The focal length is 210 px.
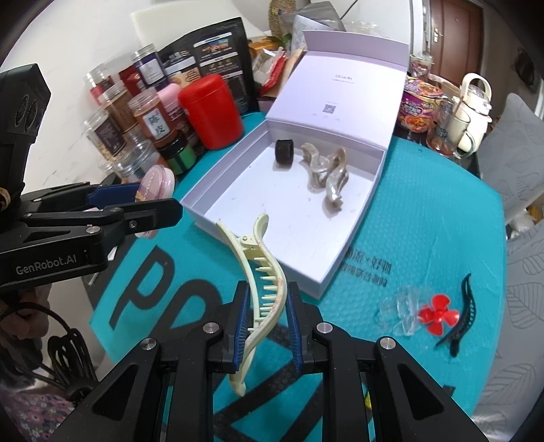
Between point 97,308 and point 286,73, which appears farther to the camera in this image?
point 286,73

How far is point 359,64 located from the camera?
28.0cm

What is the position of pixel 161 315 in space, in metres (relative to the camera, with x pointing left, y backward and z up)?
(0.153, -0.258, -0.120)

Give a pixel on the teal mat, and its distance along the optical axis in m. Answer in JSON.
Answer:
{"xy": [425, 221], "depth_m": 0.245}

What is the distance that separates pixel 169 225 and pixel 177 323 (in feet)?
0.610

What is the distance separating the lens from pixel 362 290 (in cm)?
22.5

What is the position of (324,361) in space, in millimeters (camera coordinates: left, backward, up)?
(-21, -65, -48)

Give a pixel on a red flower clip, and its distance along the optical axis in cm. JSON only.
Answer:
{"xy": [438, 313], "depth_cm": 16.6}

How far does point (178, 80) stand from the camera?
1.171 ft

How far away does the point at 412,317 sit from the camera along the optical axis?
0.188 meters

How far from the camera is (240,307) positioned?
0.094 meters

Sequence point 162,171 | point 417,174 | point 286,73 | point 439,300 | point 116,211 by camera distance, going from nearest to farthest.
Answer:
point 116,211 < point 162,171 < point 439,300 < point 417,174 < point 286,73

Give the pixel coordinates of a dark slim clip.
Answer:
(470, 311)

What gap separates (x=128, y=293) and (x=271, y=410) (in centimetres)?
28.3

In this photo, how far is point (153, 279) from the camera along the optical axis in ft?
0.957

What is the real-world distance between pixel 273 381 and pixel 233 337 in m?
0.175

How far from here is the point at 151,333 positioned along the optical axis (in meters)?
0.245

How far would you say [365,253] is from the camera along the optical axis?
9.77 inches

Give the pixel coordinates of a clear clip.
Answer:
[400,311]

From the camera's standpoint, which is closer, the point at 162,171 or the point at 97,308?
the point at 162,171

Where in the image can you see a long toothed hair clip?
(264, 289)

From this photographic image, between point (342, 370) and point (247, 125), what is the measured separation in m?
0.490
